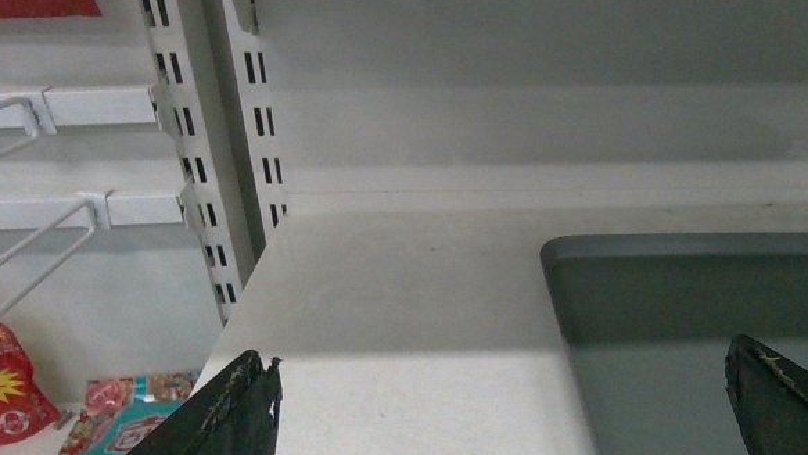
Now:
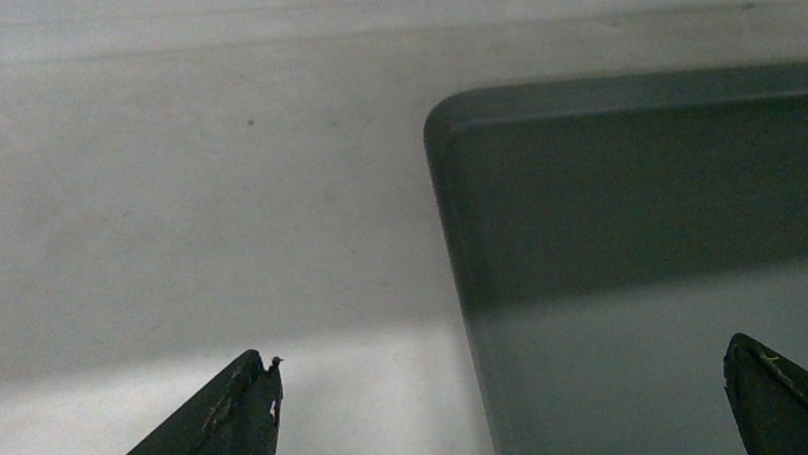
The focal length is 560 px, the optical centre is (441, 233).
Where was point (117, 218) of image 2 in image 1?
[359, 288]
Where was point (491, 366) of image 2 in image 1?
[577, 368]
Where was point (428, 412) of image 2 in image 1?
[540, 388]
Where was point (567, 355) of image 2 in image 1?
[624, 369]
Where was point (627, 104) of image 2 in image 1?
[674, 253]
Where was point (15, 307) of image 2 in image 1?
[309, 323]
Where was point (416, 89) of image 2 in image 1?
[534, 239]
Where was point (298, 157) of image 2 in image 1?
[461, 267]
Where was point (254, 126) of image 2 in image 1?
[434, 251]
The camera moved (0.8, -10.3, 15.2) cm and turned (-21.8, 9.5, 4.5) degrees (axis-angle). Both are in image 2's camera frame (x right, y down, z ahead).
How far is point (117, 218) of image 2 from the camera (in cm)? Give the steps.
Match in image 1: (359, 288)
Lens distortion: small
Without the rotation = (359, 288) rotated by (21.8, -9.5, -4.5) degrees = (251, 79)
Parallax in y = 79 − 218 = -139 px
Pixels from centre = 79 − 233 = -154 px
Depth = (focal length × move down − pixels from centre × move ahead) ÷ parallax = (560 × (-10.3) − (-154) × 15.2) ÷ (-139) = (-5768 − (-2340.8)) ÷ (-139) = -3427.2 ÷ (-139) = 24.7 cm
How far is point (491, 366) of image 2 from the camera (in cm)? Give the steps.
Match in image 1: (577, 368)
Lens distortion: small
Without the rotation = (577, 368) rotated by (21.8, -9.5, -4.5) degrees = (481, 144)
Parallax in y = 144 − 366 = -222 px
Pixels from centre = 144 − 233 = -89 px
Depth = (focal length × move down − pixels from centre × move ahead) ÷ parallax = (560 × (-10.3) − (-89) × 15.2) ÷ (-222) = (-5768 − (-1352.8)) ÷ (-222) = -4415.2 ÷ (-222) = 19.9 cm
